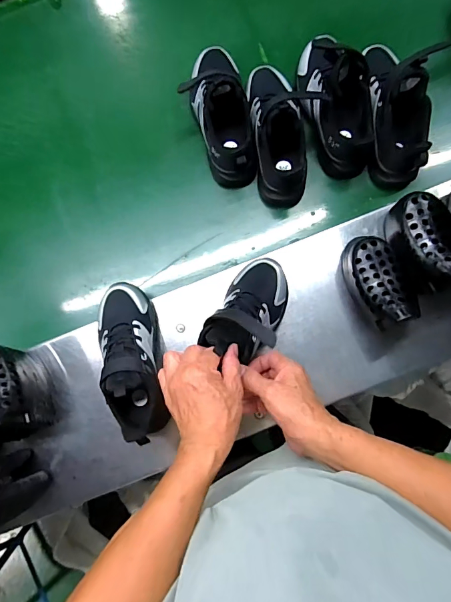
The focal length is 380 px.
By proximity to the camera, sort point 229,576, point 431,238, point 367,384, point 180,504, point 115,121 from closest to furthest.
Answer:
point 229,576
point 180,504
point 431,238
point 367,384
point 115,121

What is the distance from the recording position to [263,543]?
280 millimetres

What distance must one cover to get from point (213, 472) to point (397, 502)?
16.3cm

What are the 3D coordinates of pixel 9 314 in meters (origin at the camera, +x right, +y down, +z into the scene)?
(-0.350, 0.022, 0.622)

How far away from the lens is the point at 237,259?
58.9 centimetres

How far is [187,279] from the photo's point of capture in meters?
0.59

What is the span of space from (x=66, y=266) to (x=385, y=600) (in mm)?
580

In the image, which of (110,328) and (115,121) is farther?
(115,121)

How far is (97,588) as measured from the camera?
29.8 centimetres

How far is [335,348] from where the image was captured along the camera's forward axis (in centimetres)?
54.5

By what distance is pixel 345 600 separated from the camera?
0.22 meters

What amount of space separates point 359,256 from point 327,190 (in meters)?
0.16

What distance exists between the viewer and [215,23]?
635mm

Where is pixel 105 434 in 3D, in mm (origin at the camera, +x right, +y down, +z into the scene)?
(-173, 191, 550)

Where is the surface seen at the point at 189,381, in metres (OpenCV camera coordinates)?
(-0.038, 0.085, 0.405)

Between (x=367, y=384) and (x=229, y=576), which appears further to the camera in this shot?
(x=367, y=384)

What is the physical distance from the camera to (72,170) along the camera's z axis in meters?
0.61

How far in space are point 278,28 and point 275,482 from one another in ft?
2.20

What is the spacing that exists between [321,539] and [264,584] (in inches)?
2.08

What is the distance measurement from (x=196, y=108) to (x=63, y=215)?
266mm

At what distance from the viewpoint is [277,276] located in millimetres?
524

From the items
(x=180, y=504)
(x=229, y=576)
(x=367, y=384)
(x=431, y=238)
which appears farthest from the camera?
(x=367, y=384)

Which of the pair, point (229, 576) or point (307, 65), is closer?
point (229, 576)
